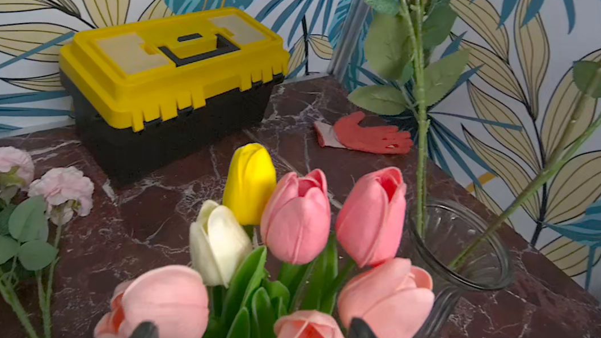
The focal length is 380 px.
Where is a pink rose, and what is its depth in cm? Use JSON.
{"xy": [63, 186], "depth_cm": 51.1}
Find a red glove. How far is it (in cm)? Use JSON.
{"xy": [369, 139], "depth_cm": 82.7}
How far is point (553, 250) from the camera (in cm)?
73.7
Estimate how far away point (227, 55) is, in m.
0.607
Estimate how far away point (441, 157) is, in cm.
88.9
